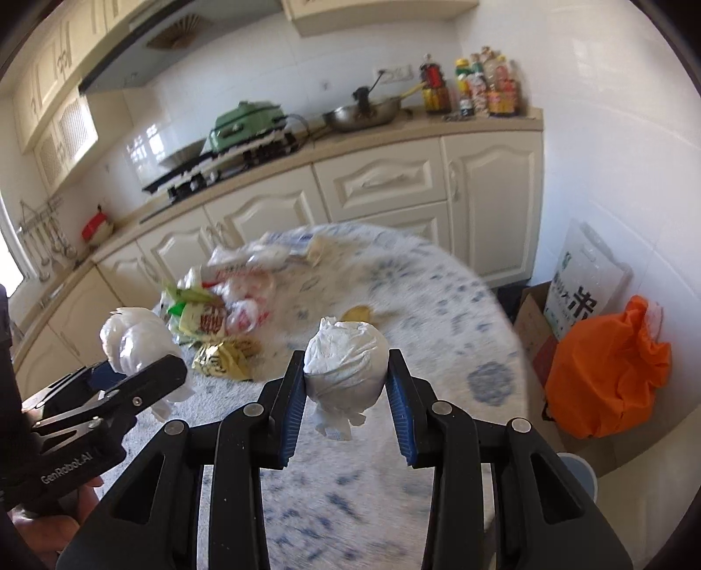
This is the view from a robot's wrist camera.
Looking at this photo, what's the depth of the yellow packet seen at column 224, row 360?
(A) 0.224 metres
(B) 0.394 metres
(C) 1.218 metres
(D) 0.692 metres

A

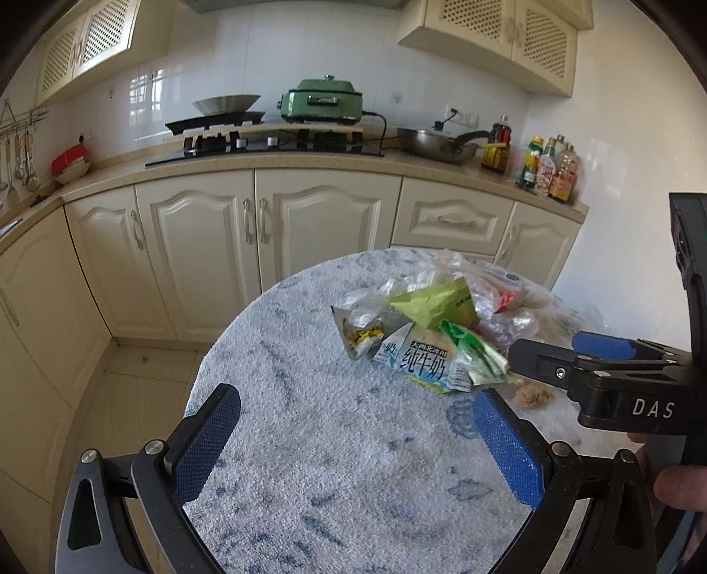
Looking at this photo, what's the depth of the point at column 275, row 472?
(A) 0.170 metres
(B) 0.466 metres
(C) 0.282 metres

A

